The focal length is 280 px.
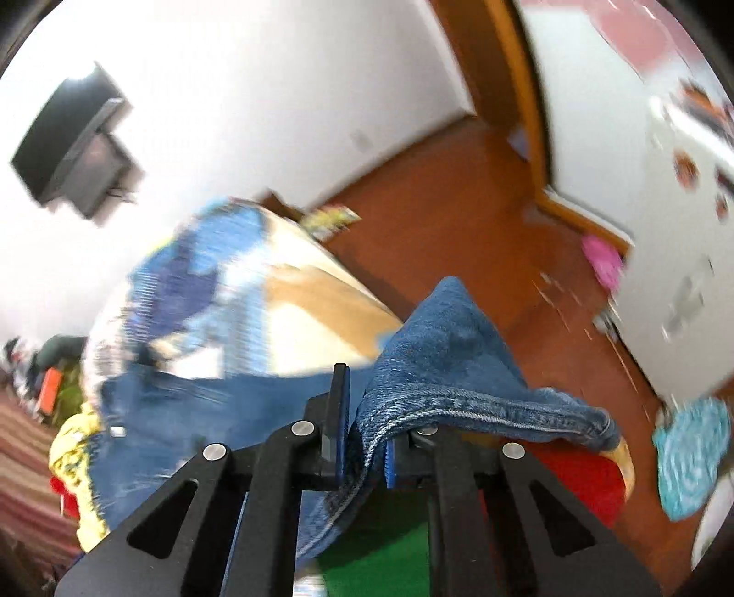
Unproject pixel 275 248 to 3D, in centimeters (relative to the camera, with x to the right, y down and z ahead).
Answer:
(-17.3, -11.8, 57.3)

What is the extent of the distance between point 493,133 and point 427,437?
191.5 centimetres

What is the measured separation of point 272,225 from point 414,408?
66.1 cm

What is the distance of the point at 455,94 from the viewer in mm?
1527

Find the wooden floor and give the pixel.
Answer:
(459, 207)

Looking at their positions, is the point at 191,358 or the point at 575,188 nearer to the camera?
the point at 191,358

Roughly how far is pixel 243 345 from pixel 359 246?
38.84 inches

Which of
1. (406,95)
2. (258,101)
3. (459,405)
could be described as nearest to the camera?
(459,405)

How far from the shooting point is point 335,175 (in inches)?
62.17

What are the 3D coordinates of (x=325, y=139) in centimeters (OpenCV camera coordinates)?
(-18.0, -93.4, 140.6)

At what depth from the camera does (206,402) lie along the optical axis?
0.975 feet

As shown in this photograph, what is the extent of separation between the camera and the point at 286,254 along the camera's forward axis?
543 mm

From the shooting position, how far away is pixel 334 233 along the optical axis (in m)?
1.413

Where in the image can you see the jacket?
(450, 368)

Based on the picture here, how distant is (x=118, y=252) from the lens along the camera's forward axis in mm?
1158

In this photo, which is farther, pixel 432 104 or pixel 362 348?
pixel 432 104

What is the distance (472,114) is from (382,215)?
1.188 m

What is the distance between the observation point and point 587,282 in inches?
26.39

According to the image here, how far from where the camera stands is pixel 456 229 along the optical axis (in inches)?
41.62
